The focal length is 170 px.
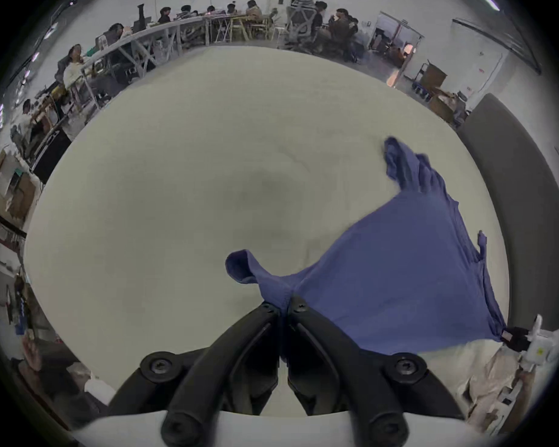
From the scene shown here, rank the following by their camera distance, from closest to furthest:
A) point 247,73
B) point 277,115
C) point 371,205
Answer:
point 371,205 → point 277,115 → point 247,73

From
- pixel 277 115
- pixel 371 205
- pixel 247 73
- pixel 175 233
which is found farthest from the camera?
pixel 247 73

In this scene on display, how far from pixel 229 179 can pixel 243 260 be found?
0.418 ft

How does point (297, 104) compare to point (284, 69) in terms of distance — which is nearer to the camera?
point (297, 104)

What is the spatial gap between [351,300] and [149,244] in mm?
268

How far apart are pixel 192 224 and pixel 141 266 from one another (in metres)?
0.10

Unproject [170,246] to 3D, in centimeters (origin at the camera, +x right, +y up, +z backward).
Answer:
(-14.8, -3.2, -20.3)

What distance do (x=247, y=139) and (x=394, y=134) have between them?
43.0 centimetres

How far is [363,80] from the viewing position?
605mm

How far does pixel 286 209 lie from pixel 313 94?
413mm

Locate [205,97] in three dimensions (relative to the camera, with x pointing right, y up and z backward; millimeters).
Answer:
(-196, 329, -348)

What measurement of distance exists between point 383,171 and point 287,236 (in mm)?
258

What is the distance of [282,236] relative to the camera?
23.0 centimetres

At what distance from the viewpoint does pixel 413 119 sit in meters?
0.51

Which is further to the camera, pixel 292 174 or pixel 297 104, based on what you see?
pixel 297 104

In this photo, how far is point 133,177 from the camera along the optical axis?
0.23 meters

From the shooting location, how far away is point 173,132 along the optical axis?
0.29m

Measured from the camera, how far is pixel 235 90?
0.38m

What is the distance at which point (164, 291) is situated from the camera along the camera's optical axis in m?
0.18

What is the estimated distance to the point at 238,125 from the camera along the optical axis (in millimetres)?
308

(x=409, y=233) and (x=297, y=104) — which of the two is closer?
(x=409, y=233)

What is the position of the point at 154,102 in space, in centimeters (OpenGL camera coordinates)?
(-36.9, 35.2, -33.4)

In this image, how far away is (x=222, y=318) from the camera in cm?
18.0
